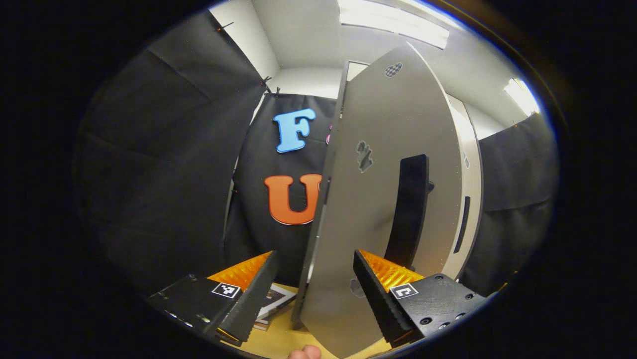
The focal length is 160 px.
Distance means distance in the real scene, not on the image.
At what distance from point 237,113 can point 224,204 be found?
1.826ft

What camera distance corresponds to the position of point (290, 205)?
71.1 cm

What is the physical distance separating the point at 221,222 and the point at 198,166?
329mm

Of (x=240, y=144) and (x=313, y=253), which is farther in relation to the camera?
(x=240, y=144)

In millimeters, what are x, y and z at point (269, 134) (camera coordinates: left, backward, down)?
(262, -811, -296)

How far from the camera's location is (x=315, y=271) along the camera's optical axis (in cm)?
24.2

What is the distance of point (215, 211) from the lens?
62.9 centimetres

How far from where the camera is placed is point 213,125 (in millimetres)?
580

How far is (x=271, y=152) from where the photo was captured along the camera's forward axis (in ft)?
2.551

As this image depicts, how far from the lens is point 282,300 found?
1.221 feet

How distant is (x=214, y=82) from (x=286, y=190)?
72.6 cm

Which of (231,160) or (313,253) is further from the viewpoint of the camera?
(231,160)

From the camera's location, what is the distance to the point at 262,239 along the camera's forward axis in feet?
2.262

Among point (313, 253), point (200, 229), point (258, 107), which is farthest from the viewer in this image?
point (258, 107)

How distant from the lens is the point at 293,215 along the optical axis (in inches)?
27.61

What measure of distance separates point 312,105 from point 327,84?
1.133 m

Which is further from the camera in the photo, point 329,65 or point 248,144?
point 329,65

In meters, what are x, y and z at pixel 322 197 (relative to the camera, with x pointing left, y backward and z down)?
(-0.009, -0.284, 0.031)

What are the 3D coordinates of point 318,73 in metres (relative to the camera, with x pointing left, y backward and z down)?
(-0.013, -1.694, -1.669)

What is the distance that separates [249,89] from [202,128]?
0.472 metres

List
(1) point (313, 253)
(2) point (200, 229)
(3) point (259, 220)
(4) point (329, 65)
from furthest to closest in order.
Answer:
(4) point (329, 65)
(3) point (259, 220)
(2) point (200, 229)
(1) point (313, 253)

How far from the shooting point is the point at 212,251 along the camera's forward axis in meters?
0.581

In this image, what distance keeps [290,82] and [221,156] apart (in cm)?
169.4
